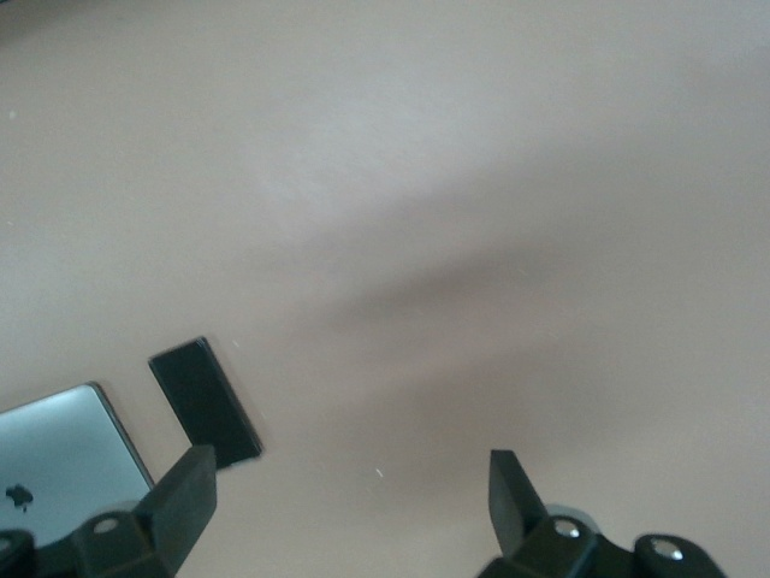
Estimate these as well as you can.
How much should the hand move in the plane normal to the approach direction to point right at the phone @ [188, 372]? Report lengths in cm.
left: 21.2 cm, then down: 7.5 cm

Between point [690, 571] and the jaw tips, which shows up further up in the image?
the jaw tips

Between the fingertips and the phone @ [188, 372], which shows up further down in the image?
the fingertips

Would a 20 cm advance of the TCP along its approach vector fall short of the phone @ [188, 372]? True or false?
true

